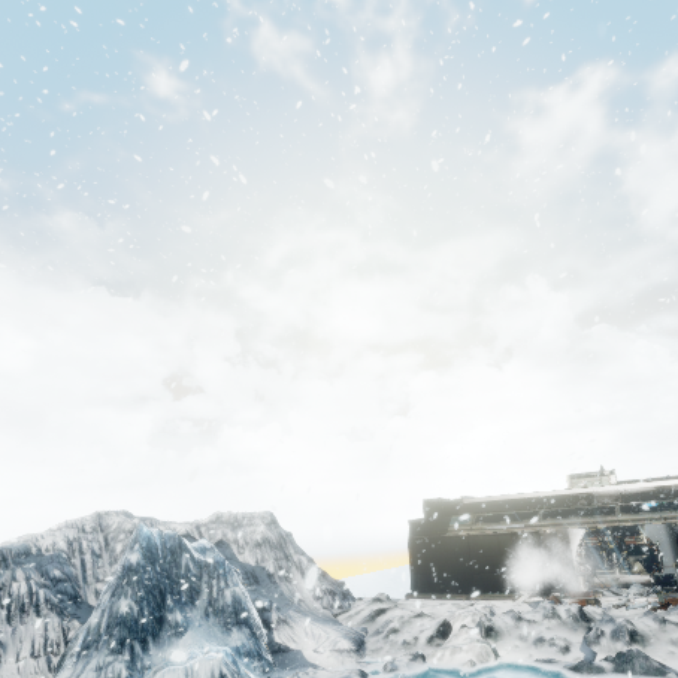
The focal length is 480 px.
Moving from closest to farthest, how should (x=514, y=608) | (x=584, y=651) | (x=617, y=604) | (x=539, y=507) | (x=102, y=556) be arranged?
1. (x=584, y=651)
2. (x=617, y=604)
3. (x=514, y=608)
4. (x=102, y=556)
5. (x=539, y=507)

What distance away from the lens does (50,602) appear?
18.1 metres

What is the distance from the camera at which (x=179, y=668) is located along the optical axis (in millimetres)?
13955

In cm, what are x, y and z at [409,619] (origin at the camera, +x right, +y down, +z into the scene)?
(303, 1154, 1916)

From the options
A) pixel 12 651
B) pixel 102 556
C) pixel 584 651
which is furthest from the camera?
pixel 102 556

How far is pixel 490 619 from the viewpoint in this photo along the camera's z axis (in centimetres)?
1754

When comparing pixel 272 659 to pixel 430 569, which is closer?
pixel 272 659

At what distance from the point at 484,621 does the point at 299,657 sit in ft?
22.9

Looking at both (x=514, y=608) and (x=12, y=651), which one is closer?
(x=12, y=651)

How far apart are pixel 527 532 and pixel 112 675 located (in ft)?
56.7

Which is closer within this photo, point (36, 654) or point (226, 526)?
point (36, 654)

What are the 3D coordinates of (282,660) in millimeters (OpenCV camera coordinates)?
(-1893, 11804, 17585)

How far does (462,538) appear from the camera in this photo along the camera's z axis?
78.4 feet

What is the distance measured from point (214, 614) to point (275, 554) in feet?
18.6

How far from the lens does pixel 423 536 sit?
83.0 ft

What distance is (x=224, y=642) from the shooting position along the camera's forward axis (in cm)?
1700

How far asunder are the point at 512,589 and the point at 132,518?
1828 cm

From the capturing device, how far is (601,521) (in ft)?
67.1

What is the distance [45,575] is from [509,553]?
19.6 meters

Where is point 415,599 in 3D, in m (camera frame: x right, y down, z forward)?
(4.06, 13.34, 23.78)

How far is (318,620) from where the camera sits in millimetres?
20825

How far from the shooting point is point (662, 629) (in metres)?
14.8

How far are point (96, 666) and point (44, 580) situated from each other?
537 cm
